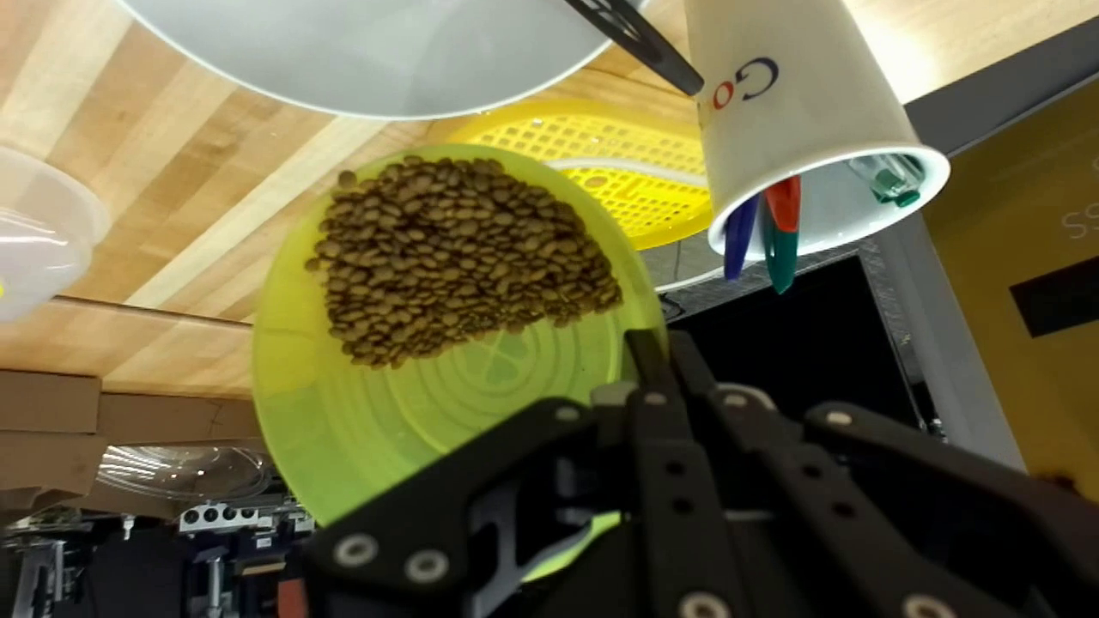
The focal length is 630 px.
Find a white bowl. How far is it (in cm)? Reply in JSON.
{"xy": [375, 58], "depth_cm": 25.0}
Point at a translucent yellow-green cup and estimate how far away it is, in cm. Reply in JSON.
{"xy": [361, 423], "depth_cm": 19.9}
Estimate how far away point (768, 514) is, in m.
0.098
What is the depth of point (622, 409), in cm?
13.1
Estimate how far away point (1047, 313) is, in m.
0.945
